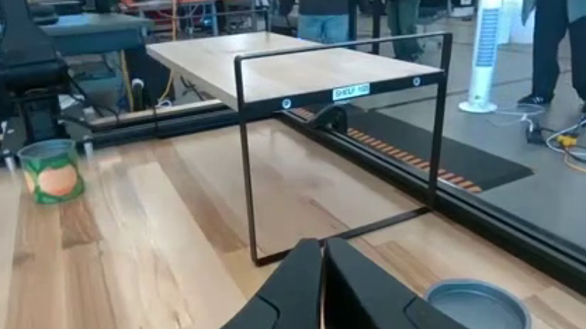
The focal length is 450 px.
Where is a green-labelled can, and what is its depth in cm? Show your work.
Position in the image: (49, 159)
Endpoints: (23, 178), (75, 166)
Size in pixels = sqrt((75 - 23)**2 + (178 - 166)**2) = 53 px
True size ~ 6.0 cm
Distance from the camera = focal length * true size / size in pixels = 450 * 6.0 / 53 = 50.9 cm
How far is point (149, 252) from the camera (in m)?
0.433
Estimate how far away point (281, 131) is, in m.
0.735
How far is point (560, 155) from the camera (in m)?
2.294
